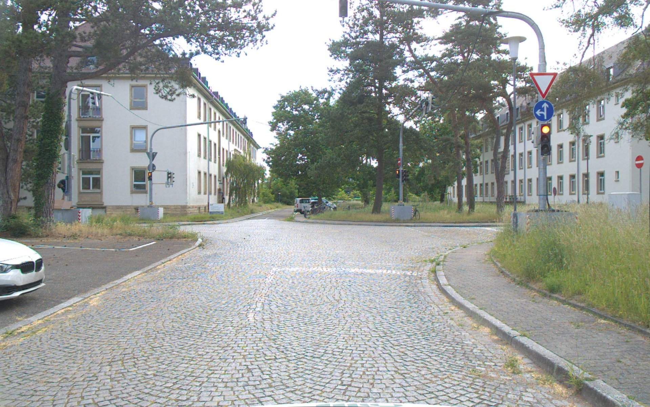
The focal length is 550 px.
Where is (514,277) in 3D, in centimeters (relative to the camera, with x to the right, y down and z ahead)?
(346, 138, 1024)

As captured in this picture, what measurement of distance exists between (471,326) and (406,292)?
255 centimetres

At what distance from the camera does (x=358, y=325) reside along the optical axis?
691cm

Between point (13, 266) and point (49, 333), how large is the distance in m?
1.47

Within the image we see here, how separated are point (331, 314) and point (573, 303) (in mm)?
3355

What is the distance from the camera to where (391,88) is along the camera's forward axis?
44.7m

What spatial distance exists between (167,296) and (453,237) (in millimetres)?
16852

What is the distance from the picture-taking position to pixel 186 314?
7658mm

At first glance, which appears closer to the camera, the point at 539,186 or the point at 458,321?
the point at 458,321

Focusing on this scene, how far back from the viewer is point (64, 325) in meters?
7.28

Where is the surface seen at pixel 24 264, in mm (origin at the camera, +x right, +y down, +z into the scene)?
(-4459, 889, 7975)

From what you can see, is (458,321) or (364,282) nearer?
(458,321)

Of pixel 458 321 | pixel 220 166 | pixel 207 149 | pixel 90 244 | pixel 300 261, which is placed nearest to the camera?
pixel 458 321

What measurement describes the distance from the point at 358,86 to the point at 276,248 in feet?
84.9

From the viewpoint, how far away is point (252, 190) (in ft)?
222

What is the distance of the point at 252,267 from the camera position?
12957mm

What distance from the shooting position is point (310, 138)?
179 feet

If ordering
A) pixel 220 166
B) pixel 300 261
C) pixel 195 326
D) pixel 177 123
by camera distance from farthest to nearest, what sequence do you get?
pixel 220 166, pixel 177 123, pixel 300 261, pixel 195 326

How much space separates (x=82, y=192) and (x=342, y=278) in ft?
142

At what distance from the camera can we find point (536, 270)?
30.7 feet

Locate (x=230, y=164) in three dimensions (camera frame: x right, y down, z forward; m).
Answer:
(-12.19, -4.15, 66.59)

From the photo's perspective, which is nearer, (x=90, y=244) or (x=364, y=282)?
(x=364, y=282)

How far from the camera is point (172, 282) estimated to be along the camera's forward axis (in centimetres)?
1074
